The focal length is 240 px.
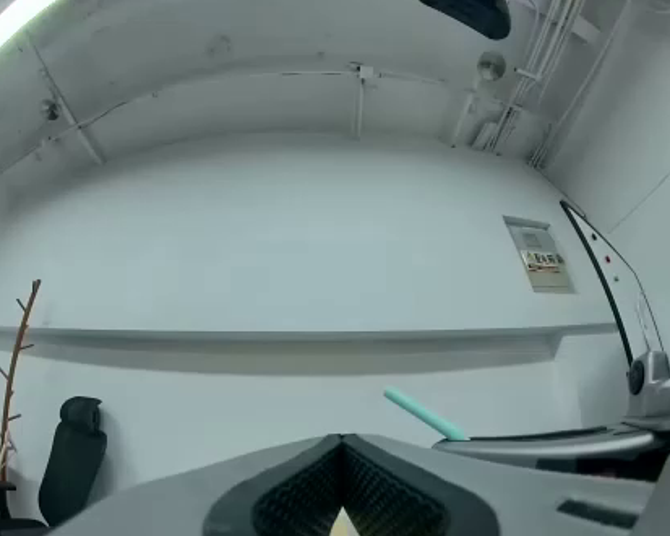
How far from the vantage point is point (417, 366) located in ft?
3.325

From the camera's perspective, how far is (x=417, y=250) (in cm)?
119.5

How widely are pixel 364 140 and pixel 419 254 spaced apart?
109.6cm

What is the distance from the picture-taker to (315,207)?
1342 millimetres

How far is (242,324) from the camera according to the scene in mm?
941

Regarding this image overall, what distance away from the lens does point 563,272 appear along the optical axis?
1.216 metres

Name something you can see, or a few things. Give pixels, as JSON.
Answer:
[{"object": "straw", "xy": [425, 413]}]

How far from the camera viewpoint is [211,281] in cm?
105.4

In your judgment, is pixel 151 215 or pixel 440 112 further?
pixel 440 112

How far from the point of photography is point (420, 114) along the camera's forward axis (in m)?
1.803

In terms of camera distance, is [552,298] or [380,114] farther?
[380,114]

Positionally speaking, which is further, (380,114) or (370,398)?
(380,114)

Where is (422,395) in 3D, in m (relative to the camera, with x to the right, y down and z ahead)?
(0.388, 0.547, 0.939)

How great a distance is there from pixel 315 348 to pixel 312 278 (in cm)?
31.3

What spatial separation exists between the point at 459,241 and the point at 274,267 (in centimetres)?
96.5

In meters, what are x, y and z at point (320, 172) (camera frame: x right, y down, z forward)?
(-0.090, -0.595, 1.526)

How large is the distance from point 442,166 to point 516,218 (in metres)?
0.623

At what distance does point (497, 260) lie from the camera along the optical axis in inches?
47.25
